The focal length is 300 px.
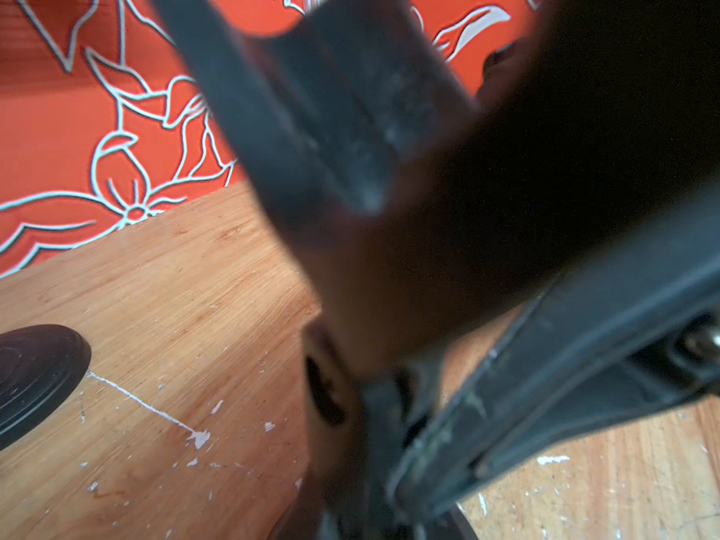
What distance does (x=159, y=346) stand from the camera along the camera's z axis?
0.271 metres

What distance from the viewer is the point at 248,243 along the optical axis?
1.312 ft

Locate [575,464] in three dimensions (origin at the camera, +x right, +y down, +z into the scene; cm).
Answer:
(12.9, 10.8, 17.9)

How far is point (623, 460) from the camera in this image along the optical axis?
0.179 meters

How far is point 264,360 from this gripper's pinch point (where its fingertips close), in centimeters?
17.6

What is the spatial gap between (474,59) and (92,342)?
669mm

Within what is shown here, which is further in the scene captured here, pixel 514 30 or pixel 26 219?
pixel 514 30

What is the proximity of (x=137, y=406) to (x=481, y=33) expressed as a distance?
0.675 meters

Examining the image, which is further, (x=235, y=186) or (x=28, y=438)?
(x=235, y=186)

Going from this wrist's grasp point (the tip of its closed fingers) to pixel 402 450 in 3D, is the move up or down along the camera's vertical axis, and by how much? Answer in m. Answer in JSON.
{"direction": "up", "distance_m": 0.019}

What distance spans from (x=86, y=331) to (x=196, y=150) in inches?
14.14

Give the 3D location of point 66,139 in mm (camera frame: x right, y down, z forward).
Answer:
(-383, -160, 404)

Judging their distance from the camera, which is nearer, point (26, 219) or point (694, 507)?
point (694, 507)

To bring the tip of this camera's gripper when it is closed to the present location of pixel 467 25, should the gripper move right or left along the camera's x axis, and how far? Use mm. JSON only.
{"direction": "right", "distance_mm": 189}

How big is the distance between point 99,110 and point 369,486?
56.7 centimetres

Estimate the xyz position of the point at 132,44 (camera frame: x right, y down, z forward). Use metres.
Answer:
(-0.320, -0.299, 0.430)

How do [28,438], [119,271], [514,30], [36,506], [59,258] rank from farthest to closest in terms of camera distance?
[514,30] → [59,258] → [119,271] → [28,438] → [36,506]

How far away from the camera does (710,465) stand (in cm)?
17.3

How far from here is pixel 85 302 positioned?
32.2 centimetres

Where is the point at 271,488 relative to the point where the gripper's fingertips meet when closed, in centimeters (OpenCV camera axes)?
(-5.4, 7.1, 8.4)

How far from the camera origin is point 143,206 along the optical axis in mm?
497

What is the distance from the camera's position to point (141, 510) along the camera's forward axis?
17.7 centimetres

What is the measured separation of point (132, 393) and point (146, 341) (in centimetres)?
5.2

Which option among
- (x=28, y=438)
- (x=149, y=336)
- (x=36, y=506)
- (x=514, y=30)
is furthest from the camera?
(x=514, y=30)

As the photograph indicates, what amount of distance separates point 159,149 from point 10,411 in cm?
40.2

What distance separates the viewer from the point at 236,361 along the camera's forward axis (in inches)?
9.98

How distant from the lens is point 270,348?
0.859 ft
